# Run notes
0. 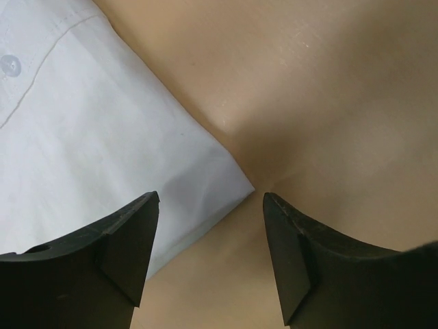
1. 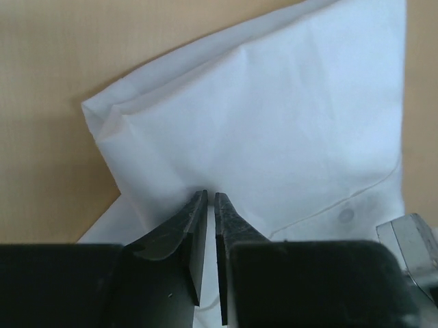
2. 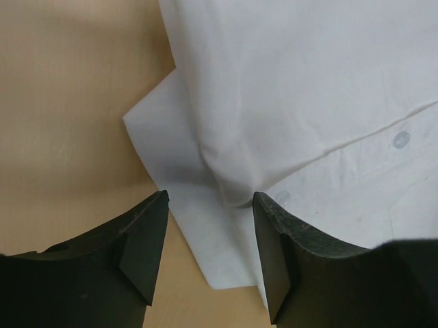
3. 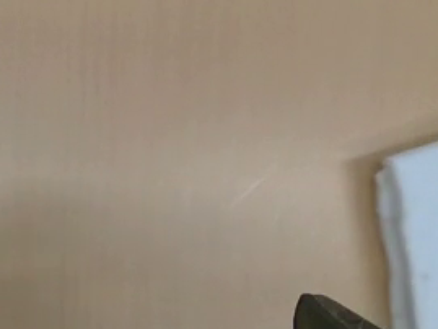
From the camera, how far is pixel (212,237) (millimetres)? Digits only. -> 276
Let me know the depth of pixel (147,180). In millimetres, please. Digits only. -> 269
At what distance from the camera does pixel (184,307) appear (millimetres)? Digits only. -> 269
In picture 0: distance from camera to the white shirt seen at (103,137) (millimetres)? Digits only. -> 156
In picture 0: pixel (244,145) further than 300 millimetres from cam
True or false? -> False.
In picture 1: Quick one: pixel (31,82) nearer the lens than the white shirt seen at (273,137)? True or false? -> True.
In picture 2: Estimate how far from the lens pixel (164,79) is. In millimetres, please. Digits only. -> 143
